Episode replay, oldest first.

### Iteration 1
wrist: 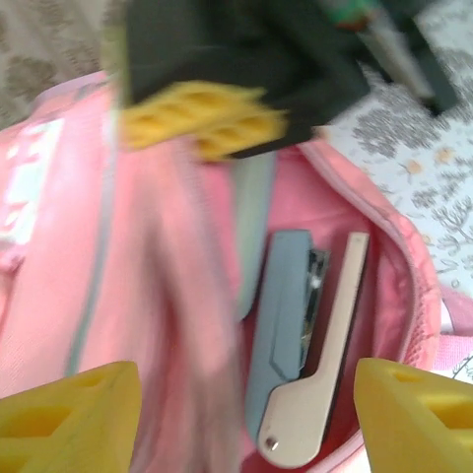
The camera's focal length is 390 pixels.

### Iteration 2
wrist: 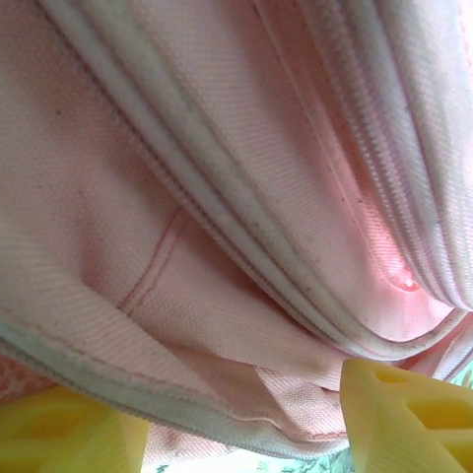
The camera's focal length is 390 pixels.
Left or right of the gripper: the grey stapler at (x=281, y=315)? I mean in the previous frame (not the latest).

right

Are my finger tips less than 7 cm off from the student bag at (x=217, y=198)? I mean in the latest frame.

Yes.

